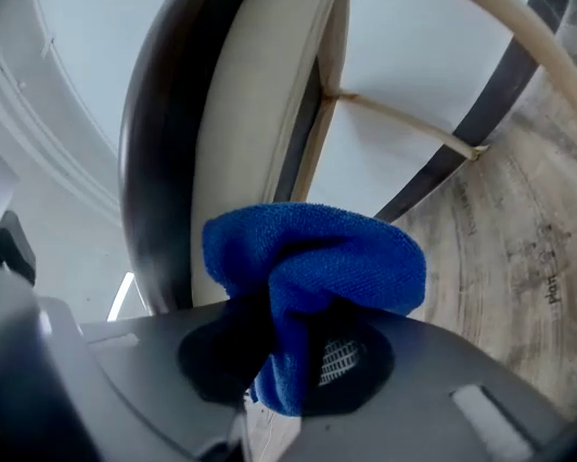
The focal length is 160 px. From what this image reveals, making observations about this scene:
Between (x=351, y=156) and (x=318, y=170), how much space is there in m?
0.134

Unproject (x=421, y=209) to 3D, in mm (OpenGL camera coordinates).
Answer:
(428, 61, -439)

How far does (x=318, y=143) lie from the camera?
0.315 metres

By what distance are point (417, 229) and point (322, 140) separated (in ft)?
1.337

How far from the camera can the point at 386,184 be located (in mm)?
470

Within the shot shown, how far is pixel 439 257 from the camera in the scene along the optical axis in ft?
1.043

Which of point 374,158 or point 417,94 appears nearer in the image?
point 417,94

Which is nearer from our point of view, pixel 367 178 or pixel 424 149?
pixel 424 149

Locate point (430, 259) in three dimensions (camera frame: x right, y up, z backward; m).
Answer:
(0.369, -0.083, -0.350)

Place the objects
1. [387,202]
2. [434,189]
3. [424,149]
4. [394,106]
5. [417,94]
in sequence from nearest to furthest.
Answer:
[417,94] < [394,106] < [424,149] < [434,189] < [387,202]

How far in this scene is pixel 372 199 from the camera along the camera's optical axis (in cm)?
55.1

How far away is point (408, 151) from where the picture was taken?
1.113ft

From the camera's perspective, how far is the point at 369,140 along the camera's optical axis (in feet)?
1.200

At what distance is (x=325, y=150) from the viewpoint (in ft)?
1.481

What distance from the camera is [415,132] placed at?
11.39 inches

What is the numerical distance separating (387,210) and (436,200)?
0.200 metres

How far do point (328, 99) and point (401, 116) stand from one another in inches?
6.89

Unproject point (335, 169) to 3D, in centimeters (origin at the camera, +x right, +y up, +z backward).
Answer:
(15.6, 20.1, -50.6)

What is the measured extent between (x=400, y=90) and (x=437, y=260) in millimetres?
402

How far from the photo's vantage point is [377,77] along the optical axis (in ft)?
0.733

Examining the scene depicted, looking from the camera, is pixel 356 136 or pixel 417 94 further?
pixel 356 136

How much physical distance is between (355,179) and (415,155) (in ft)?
0.675

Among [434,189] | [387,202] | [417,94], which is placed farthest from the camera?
[387,202]
